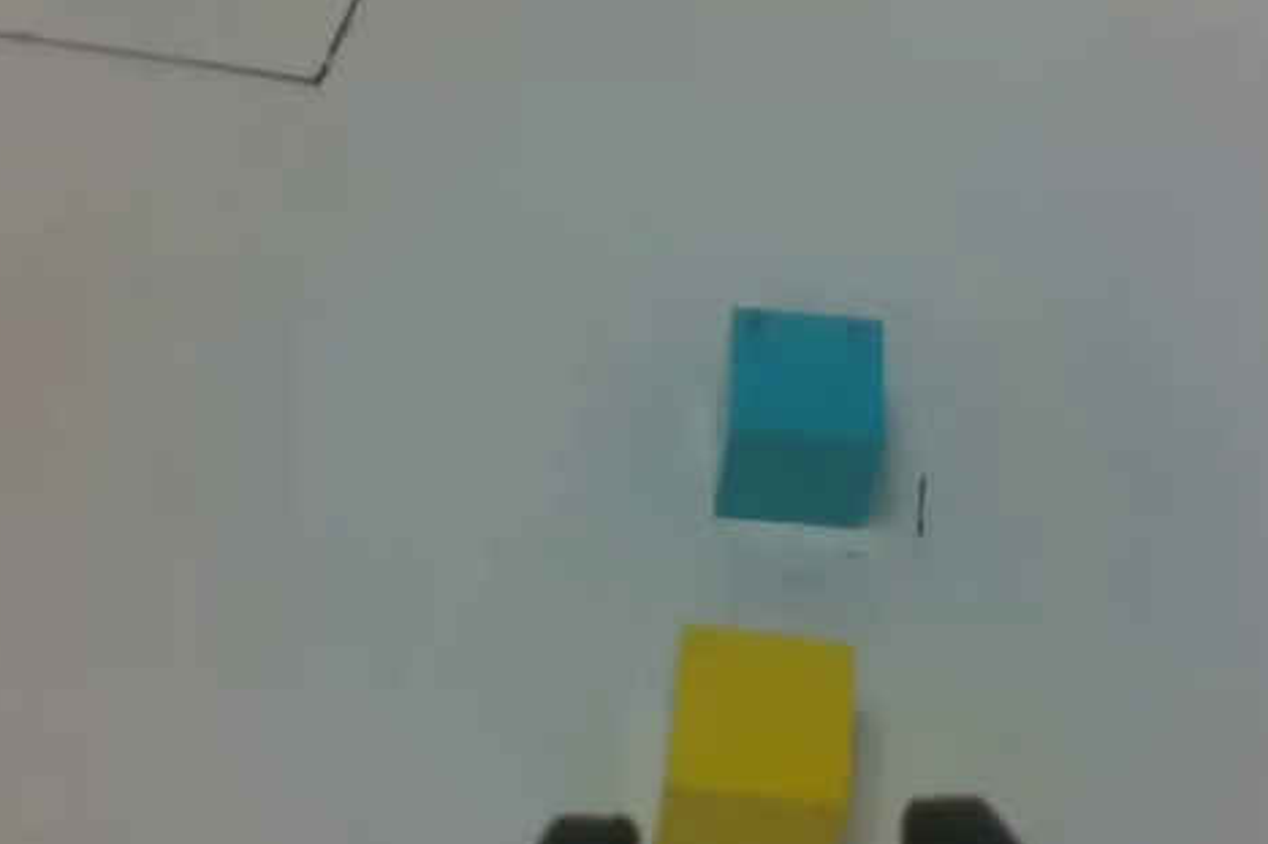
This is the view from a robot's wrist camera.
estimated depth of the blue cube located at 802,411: 41.1 centimeters
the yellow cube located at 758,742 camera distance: 35.6 centimeters
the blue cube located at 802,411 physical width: 4.0 centimeters
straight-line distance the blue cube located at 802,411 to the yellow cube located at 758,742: 9.4 centimeters
